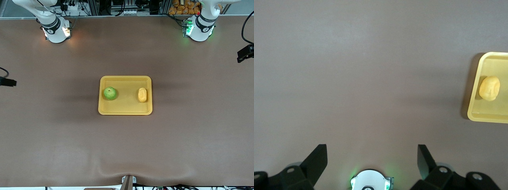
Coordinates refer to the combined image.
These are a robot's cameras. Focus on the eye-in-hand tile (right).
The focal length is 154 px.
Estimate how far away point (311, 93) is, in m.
0.626
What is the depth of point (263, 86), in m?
0.630
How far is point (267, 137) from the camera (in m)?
0.700
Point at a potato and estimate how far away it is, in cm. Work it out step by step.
Pixel: (489, 88)
Endpoints: (485, 100), (493, 75)
Apparent span = √((493 - 485)² + (100 - 75)²) = 26 px
True span ≈ 8.9 cm
Distance from the camera = focal length · true span / apparent span = 154 · 8.9 / 26 = 52.7 cm
